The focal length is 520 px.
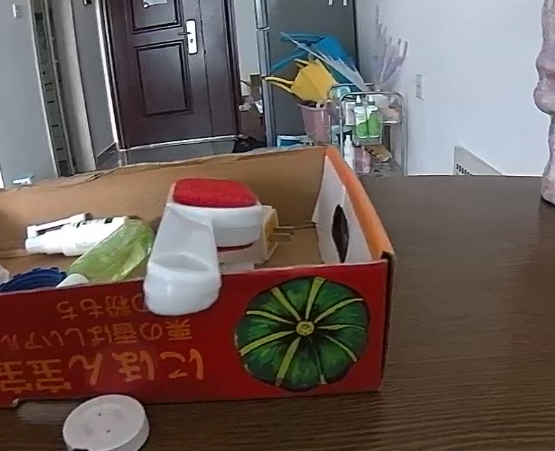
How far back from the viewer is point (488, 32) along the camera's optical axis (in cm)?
117.7

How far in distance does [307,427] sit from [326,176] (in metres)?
0.236

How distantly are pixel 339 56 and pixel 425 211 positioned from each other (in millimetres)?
2177

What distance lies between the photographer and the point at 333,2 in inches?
111.05

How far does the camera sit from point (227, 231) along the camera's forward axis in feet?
0.895

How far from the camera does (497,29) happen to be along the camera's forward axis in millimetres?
1126

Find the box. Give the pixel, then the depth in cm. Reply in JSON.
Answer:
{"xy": [101, 345], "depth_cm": 22.5}

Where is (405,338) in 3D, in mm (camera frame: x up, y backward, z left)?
(-62, -285, -73)

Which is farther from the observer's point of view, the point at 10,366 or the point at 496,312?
the point at 496,312

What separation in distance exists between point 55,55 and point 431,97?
3016 mm

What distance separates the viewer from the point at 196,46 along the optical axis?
14.741 feet

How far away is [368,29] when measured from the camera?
2.533 meters

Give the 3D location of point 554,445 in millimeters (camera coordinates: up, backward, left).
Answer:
(-92, -196, -126)

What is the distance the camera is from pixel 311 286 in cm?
21.7

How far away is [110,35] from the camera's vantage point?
4401 millimetres

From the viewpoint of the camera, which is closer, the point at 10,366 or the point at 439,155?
the point at 10,366

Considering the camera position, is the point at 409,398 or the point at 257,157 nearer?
the point at 409,398

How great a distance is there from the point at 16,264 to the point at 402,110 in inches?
72.66
